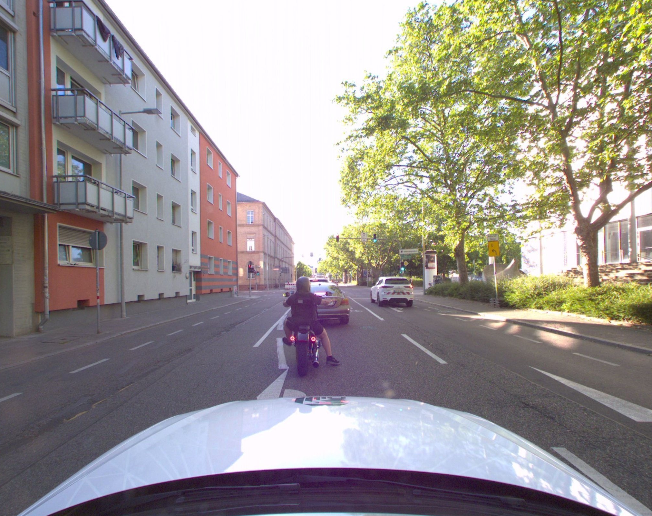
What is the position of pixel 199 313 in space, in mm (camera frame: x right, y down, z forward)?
(-6466, 2809, 15455)

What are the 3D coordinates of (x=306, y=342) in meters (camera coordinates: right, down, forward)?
(-0.31, 1.29, 4.74)

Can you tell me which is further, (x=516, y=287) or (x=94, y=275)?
(x=516, y=287)

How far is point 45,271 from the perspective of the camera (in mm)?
9165

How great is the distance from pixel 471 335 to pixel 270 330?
5.67 meters

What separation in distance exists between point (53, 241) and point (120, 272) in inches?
132

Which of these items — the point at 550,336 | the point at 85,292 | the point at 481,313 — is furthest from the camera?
the point at 481,313

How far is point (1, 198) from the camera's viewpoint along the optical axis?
753 cm

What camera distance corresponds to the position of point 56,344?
7.89 metres

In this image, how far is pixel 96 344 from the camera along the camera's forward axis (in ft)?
26.6

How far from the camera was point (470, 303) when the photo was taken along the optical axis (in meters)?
17.2

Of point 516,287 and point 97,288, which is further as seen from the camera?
point 516,287

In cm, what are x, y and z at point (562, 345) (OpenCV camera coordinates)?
(531, 197, 711)

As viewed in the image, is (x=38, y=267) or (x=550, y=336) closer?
(x=550, y=336)

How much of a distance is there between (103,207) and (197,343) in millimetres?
6446

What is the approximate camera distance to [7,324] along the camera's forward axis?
8485 mm

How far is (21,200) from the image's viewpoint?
7.96 meters

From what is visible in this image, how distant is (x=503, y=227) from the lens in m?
21.0

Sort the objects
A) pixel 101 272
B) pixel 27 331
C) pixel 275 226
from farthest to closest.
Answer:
pixel 275 226 > pixel 101 272 > pixel 27 331

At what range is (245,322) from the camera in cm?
1146

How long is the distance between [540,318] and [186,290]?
18.3 meters

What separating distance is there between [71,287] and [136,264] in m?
4.70

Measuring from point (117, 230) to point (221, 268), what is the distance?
14.1 m
